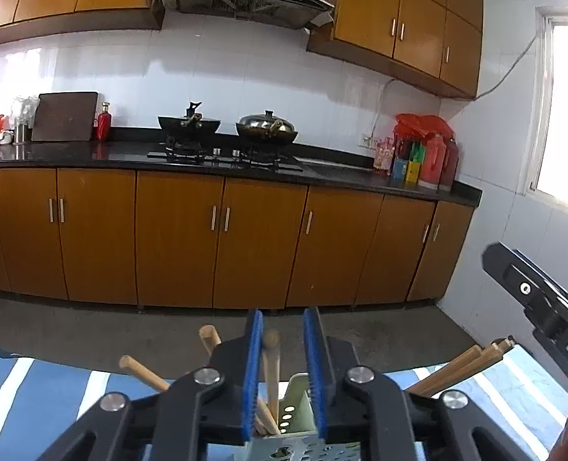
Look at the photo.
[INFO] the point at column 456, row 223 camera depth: 170 cm.
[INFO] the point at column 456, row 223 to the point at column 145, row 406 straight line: 197 cm.
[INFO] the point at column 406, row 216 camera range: 158 cm.
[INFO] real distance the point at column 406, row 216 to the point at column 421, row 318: 71 cm.
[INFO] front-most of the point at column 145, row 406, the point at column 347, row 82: The point at column 145, row 406.
